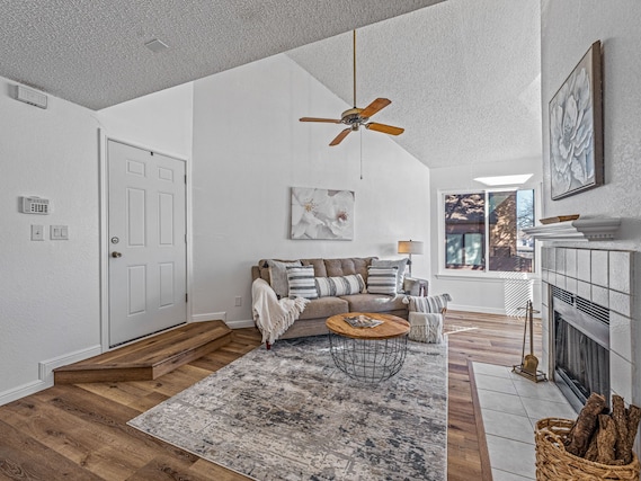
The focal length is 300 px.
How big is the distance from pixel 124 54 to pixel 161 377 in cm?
254

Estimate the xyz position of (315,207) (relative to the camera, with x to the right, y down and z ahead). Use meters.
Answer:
(-0.07, -0.50, 4.62)

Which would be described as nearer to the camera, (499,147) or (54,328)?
(54,328)

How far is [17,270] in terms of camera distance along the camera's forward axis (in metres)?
2.28

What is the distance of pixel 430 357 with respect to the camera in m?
3.15

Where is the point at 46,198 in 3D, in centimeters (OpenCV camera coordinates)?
(-226, -34, 246)

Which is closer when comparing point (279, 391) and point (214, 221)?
point (279, 391)

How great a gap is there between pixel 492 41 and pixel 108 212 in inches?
162

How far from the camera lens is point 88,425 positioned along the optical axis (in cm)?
196

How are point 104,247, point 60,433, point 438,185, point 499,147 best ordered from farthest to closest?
point 438,185 → point 499,147 → point 104,247 → point 60,433

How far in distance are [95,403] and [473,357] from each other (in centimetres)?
339

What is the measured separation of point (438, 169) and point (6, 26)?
17.3 ft

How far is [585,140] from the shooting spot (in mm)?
1720

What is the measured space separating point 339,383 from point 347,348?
0.85m

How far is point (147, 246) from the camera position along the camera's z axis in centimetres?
337

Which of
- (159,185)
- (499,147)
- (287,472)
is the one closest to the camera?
(287,472)

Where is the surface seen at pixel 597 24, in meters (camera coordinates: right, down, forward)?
(1.46, -1.14, 1.62)

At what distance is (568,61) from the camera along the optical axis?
201 cm

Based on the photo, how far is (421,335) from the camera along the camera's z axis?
358 centimetres

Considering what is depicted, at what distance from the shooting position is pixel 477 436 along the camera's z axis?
1.89 m

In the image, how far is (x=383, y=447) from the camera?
1766 millimetres

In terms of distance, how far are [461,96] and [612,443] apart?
3623 mm
